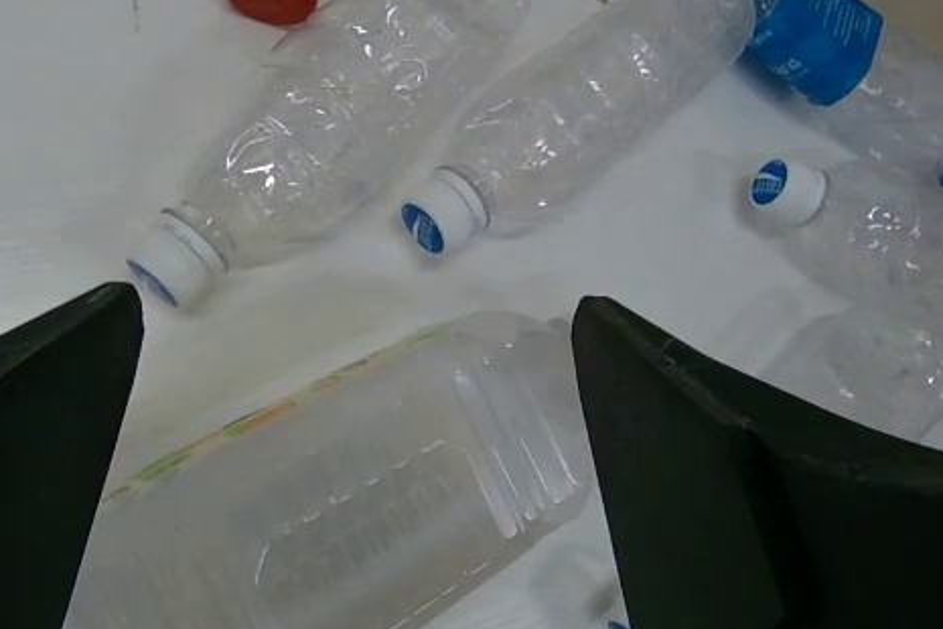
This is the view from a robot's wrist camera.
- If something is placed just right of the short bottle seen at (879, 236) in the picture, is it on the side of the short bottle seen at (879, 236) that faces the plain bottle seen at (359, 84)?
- no
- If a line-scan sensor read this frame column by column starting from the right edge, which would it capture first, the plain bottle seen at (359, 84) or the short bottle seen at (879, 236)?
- the short bottle
